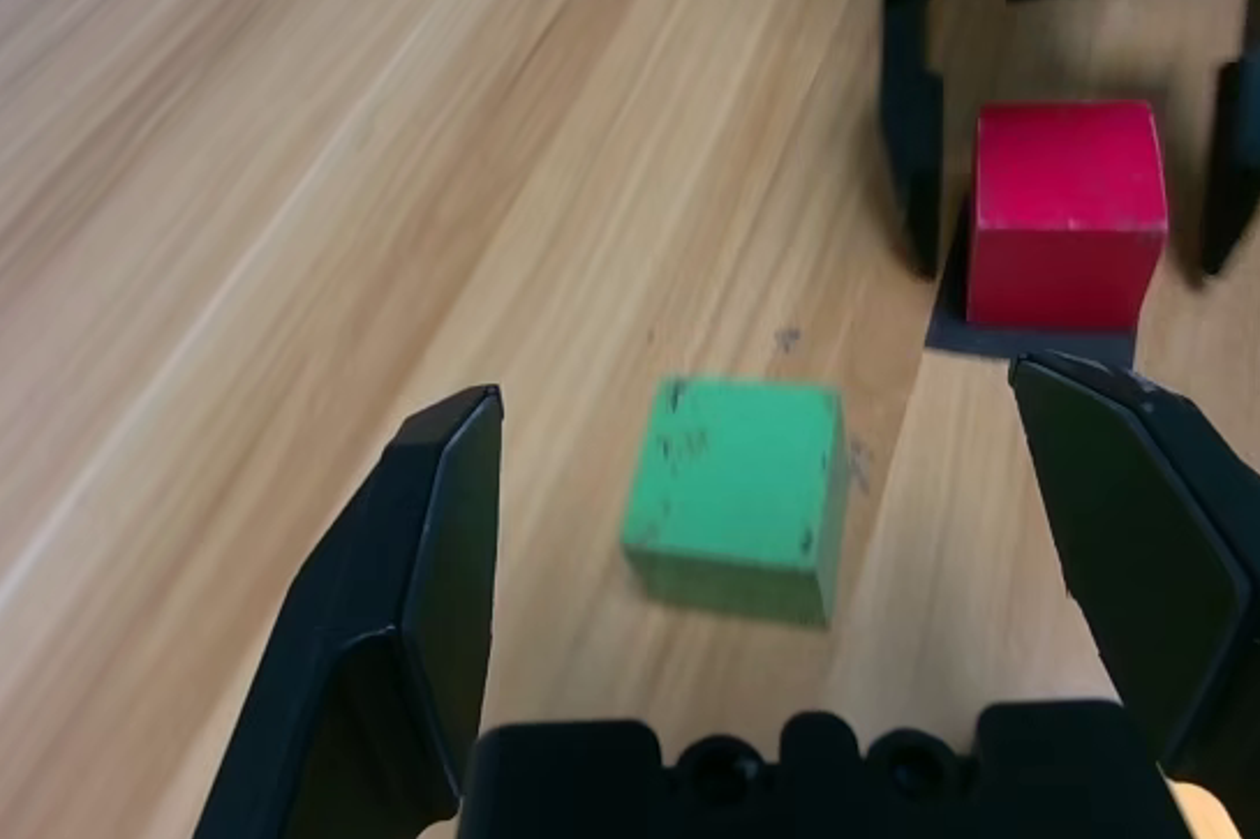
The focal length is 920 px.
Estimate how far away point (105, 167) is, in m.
0.356
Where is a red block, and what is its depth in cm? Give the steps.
Position in the image: (1071, 190)
Opposite edges: (1063, 326), (1074, 105)
Size in pixels = √((1074 − 1063)² + (326 − 105)²) = 221 px
Actual size ≈ 5.3 cm
Depth = focal length × actual size / size in pixels = 920 × 5.3 / 221 = 22.1 cm
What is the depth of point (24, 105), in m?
0.393
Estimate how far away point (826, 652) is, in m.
0.198
